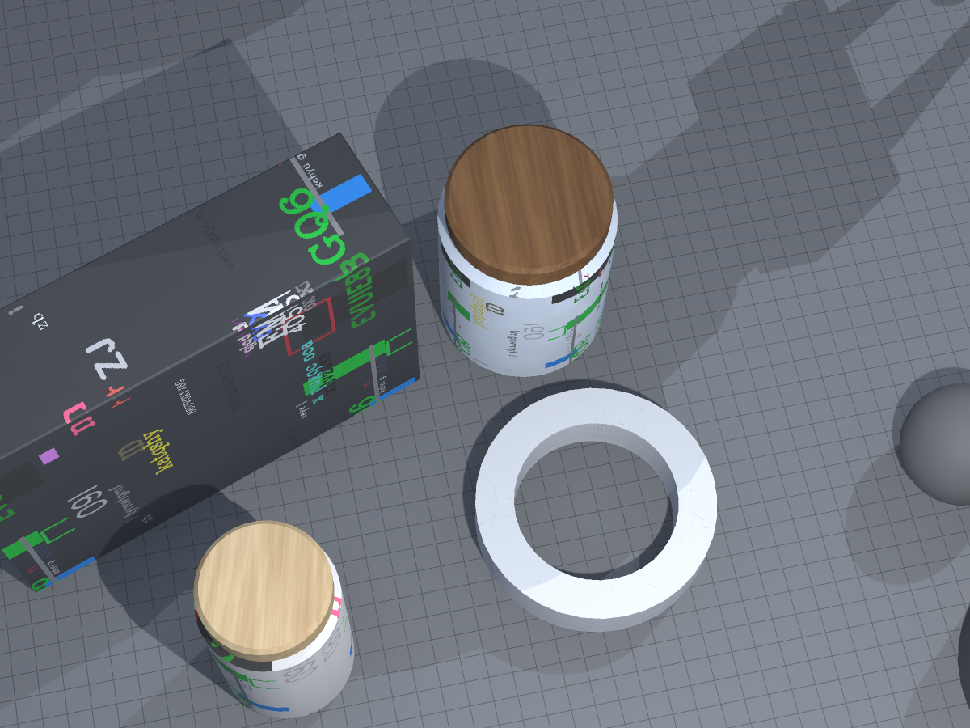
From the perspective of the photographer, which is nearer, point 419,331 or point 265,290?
point 265,290

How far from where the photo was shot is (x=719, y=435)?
87.4cm

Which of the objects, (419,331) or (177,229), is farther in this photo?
(419,331)

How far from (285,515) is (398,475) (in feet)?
0.18

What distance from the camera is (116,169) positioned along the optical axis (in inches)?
36.49

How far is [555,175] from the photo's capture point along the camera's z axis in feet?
2.61

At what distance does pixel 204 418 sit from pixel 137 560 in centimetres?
10.5

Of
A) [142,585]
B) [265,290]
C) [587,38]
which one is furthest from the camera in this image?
[587,38]

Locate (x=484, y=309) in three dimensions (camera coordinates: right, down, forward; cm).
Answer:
(0.0, -2.5, 81.7)

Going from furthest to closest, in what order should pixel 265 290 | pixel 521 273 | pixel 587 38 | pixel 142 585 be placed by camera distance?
pixel 587 38 > pixel 142 585 > pixel 521 273 > pixel 265 290

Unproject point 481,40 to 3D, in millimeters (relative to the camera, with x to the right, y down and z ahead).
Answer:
(-2, -171, 959)

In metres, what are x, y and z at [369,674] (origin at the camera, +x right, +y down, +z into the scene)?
(-0.053, 0.141, 0.827)

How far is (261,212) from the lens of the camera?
2.447 feet

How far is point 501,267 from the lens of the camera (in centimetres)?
78.0

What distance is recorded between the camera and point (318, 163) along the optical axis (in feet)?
2.48

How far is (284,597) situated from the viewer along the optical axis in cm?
72.0

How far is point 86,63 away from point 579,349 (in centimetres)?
30.6

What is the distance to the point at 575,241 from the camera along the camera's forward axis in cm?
78.4

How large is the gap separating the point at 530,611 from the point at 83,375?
24.2cm

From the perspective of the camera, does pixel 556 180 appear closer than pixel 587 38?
Yes

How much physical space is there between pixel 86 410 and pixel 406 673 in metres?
0.21

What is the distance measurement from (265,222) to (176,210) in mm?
187

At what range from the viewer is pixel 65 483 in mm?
755
